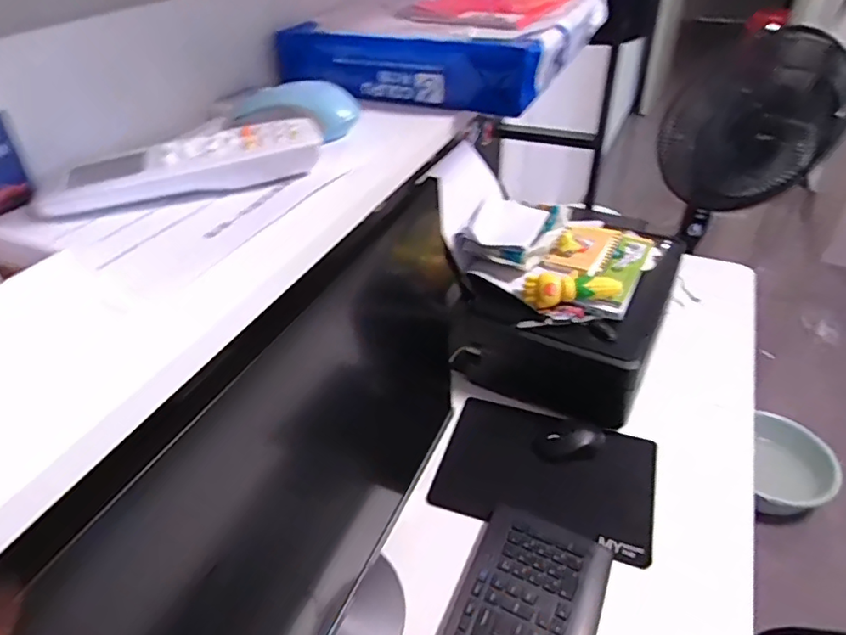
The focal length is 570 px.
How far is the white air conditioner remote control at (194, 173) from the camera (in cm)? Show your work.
Edges: (36, 197), (319, 152)
Physical size across the view ~ 16.9 cm
Size in the image = sqrt((319 - 36)**2 + (197 - 152)**2) = 287 px
Depth = focal length * physical size / size in the image = 570 * 16.9 / 287 = 33.6 cm
